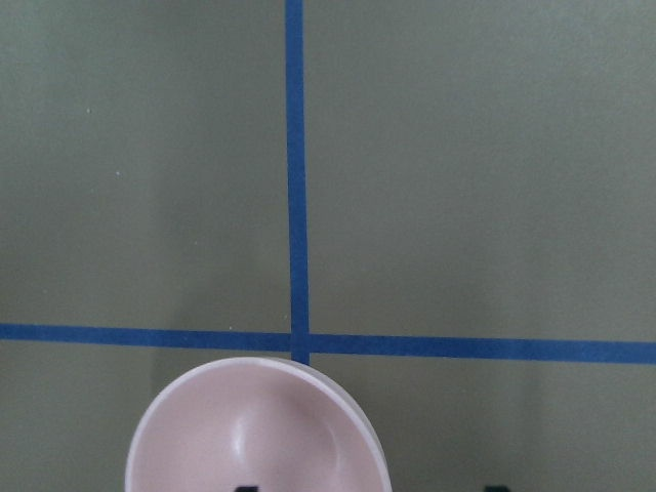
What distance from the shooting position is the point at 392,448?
25.7 cm

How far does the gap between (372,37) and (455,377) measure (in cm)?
18.9

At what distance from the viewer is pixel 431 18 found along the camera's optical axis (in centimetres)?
25.2

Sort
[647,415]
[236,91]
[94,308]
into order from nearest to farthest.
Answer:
1. [647,415]
2. [236,91]
3. [94,308]

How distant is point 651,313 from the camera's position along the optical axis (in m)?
0.23

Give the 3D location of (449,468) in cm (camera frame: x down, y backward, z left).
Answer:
(11.9, -25.0, -6.4)

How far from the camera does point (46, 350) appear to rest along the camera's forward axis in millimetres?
309

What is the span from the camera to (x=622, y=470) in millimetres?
231

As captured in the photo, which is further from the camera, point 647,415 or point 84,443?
point 84,443

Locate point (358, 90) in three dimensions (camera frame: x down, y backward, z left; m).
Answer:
(-0.085, -0.261, -0.017)

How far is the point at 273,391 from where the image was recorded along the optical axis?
0.828ft

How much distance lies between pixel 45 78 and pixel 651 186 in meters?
0.36

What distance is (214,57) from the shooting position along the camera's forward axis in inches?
11.08

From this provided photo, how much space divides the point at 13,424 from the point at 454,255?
0.31 m

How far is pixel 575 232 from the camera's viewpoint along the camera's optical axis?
0.24 metres

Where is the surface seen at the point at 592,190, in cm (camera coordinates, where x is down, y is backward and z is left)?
(-2.7, -23.4, -13.1)

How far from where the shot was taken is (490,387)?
245 mm

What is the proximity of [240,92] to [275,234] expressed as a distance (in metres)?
0.09

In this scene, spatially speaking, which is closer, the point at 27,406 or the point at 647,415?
the point at 647,415

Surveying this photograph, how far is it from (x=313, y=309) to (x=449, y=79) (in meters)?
0.14

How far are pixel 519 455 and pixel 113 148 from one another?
0.963ft

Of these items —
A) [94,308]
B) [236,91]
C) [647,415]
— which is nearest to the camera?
[647,415]
